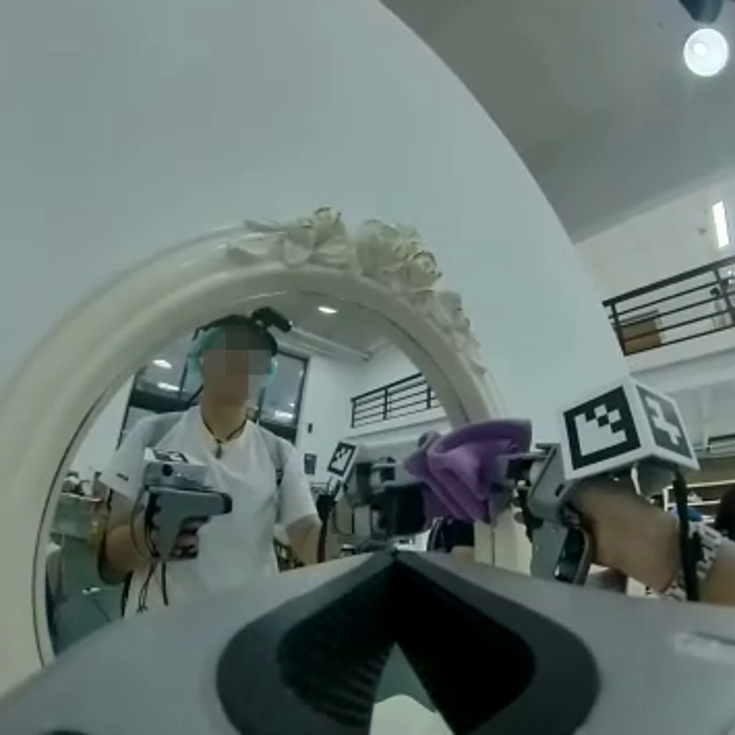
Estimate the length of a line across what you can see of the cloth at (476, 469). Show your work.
True size ≈ 13.3 cm
Edges: (431, 499), (530, 435)
Size in the image = √((530 − 431)² + (499 − 435)²) = 118 px
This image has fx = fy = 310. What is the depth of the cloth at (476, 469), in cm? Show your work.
Depth = focal length × true size ÷ size in the image = 310 × 13.3 ÷ 118 = 34.9 cm
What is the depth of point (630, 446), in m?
0.17
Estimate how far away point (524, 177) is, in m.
0.95
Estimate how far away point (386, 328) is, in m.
0.35
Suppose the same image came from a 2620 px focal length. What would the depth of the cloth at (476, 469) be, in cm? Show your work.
Depth = focal length × true size ÷ size in the image = 2620 × 13.3 ÷ 118 = 295.3 cm
